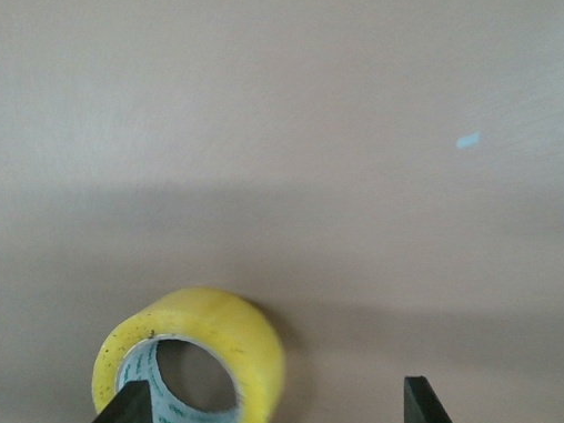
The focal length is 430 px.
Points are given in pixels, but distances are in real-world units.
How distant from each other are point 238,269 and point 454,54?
18.3 cm

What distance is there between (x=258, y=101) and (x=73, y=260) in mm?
170

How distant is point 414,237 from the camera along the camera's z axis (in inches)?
10.04

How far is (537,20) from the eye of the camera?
0.23 m

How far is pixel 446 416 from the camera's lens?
11.6 centimetres

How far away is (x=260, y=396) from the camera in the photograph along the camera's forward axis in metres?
0.23

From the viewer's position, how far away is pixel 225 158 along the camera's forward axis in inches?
10.81

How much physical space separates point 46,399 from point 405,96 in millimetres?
330

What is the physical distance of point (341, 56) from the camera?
0.833ft

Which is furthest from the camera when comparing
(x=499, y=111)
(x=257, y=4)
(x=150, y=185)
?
(x=150, y=185)

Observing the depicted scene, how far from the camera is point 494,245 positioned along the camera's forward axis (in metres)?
0.24

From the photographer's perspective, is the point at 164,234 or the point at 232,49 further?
the point at 164,234

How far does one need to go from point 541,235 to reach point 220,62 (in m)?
0.22

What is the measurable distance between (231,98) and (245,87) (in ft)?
0.04

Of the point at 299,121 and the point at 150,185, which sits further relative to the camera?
the point at 150,185

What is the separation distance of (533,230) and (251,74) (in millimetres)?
191

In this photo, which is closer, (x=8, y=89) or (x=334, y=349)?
(x=334, y=349)

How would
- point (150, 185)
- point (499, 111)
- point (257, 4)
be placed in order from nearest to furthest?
point (499, 111)
point (257, 4)
point (150, 185)

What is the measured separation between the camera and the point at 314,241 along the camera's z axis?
268 mm

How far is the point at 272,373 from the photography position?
0.25m

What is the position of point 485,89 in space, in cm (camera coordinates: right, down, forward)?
(11.6, -6.9, 23.9)

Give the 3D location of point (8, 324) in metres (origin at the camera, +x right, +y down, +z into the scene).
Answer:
(-0.201, 0.084, 0.323)

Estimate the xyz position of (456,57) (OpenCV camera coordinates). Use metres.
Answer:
(0.099, -0.088, 0.240)
